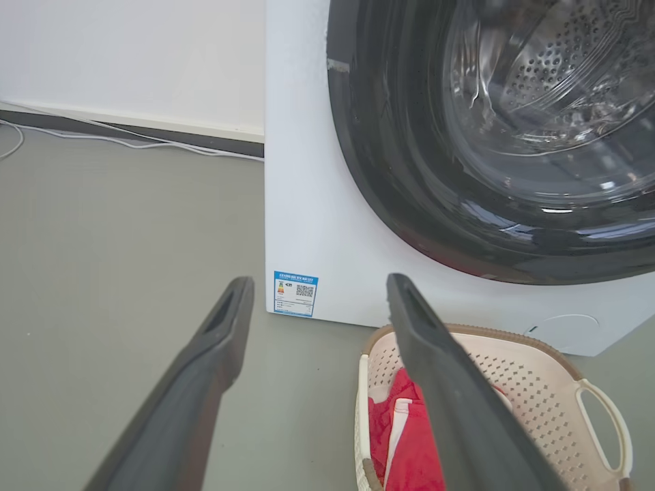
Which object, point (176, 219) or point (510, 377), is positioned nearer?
point (510, 377)

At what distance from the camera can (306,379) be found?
1.580 ft

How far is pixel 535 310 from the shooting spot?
0.43 m

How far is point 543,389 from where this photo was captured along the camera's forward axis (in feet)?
1.38

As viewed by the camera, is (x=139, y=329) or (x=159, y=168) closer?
(x=139, y=329)

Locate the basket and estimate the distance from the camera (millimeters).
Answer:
(546, 382), 418 millimeters

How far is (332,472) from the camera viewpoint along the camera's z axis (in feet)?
1.32

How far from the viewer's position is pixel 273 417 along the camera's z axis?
44.2 centimetres

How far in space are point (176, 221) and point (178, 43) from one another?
0.40 meters

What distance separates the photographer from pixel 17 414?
0.41 meters

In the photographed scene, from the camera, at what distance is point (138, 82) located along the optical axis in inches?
30.81

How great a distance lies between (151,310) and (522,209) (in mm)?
545

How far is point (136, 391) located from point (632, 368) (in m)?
0.77

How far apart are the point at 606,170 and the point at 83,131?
1.12 metres

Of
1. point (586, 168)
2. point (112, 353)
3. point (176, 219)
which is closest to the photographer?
point (586, 168)

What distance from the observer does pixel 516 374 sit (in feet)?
1.40

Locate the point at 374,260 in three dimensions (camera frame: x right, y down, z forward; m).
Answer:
(0.057, 0.019, 0.415)

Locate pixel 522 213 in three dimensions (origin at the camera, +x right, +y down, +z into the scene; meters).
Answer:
(0.195, -0.032, 0.331)
